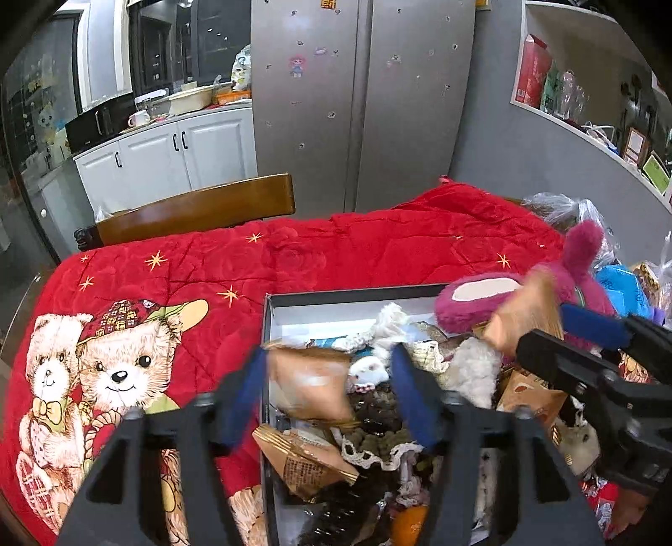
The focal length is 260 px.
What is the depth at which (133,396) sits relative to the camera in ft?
0.513

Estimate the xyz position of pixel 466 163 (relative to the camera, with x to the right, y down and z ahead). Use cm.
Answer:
(64.6, -55.6, 100.4)

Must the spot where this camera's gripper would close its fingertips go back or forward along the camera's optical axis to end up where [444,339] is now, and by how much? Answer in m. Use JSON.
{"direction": "forward", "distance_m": 0.045}

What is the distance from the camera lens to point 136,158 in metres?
1.097

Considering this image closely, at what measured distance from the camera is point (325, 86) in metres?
0.771

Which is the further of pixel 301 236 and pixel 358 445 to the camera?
pixel 301 236

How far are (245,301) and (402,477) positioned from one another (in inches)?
7.80

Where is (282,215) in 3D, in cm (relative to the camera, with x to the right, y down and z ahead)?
(-7.9, -11.0, 41.7)

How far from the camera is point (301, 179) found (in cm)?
106.1

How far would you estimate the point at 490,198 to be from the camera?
0.367m

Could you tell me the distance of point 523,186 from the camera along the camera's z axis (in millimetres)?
718

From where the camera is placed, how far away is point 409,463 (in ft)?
0.408

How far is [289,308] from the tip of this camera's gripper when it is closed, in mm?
79

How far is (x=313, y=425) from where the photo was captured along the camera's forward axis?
12.9 cm

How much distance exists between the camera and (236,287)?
24.9cm

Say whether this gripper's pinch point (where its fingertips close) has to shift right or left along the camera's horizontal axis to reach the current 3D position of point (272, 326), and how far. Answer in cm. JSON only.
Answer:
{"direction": "left", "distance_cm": 4.4}

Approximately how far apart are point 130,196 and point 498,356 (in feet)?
6.271

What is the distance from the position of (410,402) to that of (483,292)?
12.2cm

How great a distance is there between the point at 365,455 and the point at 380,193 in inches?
46.24

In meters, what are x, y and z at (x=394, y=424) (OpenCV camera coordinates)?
(0.033, 0.074, 0.115)

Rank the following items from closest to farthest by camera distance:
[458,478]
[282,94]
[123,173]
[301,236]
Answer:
[458,478]
[301,236]
[282,94]
[123,173]

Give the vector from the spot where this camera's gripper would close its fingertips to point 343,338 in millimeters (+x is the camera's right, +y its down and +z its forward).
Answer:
(11, 10, 64)

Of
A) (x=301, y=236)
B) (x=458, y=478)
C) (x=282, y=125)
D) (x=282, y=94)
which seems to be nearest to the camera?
(x=458, y=478)

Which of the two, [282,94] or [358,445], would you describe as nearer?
[358,445]

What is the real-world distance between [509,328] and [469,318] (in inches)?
1.40

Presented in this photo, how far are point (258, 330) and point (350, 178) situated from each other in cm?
102.2

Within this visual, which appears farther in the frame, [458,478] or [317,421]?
[317,421]
